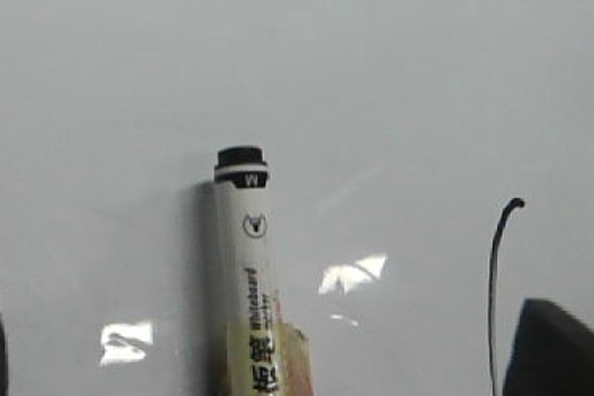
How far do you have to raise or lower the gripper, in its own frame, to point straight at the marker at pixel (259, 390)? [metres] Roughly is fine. down by 0.06 m
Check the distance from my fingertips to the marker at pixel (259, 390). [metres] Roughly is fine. approx. 0.09 m
